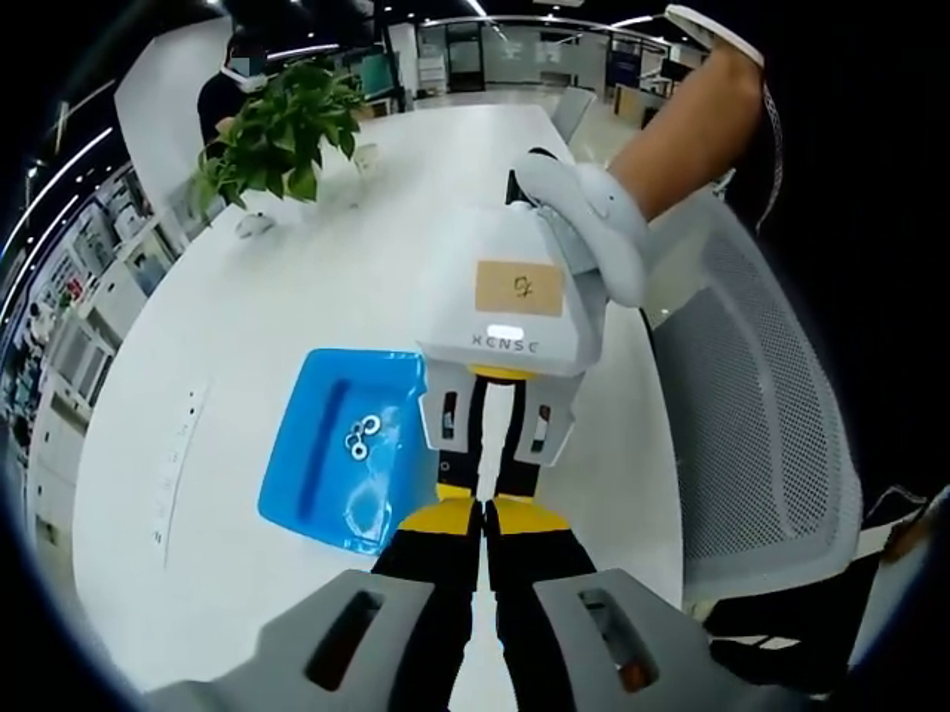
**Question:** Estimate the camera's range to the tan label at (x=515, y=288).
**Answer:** 9 cm.

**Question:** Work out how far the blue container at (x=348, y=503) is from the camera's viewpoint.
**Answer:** 24 cm.

